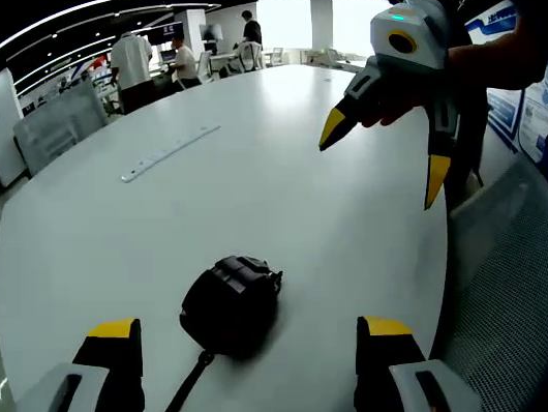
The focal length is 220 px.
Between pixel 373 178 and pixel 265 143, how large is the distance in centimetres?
23.9

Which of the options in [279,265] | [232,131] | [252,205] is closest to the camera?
[279,265]

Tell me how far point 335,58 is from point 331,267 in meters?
3.744

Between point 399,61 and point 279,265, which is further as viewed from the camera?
point 279,265

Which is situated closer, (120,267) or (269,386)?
(269,386)

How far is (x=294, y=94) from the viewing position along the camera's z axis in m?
0.769

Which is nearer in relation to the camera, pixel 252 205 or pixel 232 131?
pixel 252 205

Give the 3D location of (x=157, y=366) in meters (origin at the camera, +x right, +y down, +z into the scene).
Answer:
(-0.118, 0.167, 0.158)

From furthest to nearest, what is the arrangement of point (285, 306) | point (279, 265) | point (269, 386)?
1. point (279, 265)
2. point (285, 306)
3. point (269, 386)

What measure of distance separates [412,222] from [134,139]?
72.1 cm

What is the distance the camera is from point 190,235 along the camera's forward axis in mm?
286

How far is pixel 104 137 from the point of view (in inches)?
24.26

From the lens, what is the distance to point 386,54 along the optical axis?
16.2 cm

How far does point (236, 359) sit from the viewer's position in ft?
0.569

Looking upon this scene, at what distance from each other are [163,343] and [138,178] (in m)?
0.341

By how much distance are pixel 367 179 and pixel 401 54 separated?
24.5 centimetres

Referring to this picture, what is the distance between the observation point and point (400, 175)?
1.248 ft

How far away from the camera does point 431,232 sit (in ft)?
0.908

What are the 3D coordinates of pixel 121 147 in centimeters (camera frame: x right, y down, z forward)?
(-44.5, -17.7, 51.8)

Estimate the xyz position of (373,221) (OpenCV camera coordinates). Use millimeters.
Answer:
(146, 21, 297)

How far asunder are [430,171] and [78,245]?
1.654 feet

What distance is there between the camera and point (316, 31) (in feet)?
12.147

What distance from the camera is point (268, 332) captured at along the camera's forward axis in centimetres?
19.4
